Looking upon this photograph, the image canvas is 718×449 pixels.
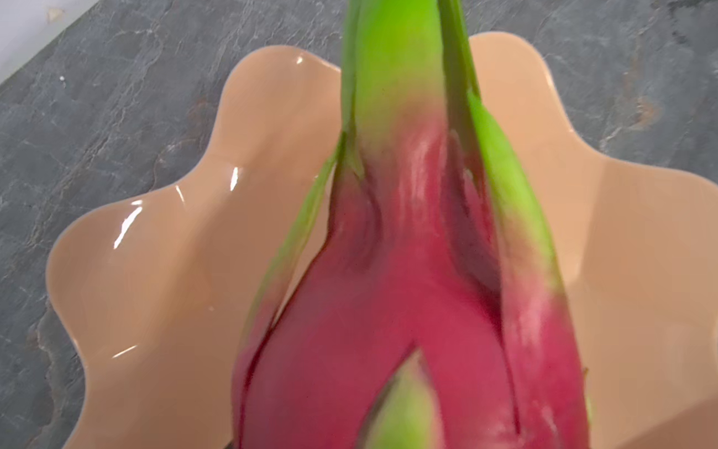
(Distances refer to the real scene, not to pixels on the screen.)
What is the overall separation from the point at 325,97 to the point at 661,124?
0.19 m

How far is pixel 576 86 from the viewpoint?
0.21m

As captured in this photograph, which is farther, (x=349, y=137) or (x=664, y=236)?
(x=664, y=236)

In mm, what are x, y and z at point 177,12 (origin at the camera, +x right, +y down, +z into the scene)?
(-113, -125, 257)

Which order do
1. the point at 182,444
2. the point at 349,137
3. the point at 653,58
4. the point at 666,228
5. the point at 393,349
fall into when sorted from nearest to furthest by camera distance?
the point at 393,349
the point at 349,137
the point at 666,228
the point at 182,444
the point at 653,58

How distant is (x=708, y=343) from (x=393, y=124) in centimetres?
13.9

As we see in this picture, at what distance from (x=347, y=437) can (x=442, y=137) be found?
2.22 inches

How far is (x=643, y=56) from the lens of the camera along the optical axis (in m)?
0.21

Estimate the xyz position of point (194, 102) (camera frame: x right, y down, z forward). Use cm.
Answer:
(-9.6, -6.7, 23.7)

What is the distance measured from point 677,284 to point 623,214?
0.03 meters

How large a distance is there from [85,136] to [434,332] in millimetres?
255

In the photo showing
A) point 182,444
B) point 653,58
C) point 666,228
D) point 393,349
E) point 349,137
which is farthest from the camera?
point 653,58

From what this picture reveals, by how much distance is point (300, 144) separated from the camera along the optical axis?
167mm

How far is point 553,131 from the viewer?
148 millimetres

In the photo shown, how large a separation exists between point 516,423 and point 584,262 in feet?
0.40

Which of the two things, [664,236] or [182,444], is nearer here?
[664,236]

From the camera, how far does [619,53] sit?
0.697 ft

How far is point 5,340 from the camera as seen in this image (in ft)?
0.69

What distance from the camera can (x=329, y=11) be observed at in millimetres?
244

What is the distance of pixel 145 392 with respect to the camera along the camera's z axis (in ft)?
0.50

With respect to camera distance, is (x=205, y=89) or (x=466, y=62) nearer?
(x=466, y=62)

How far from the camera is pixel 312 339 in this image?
7.0cm

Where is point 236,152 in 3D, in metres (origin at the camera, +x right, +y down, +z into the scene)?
(-0.050, -0.028, 0.164)
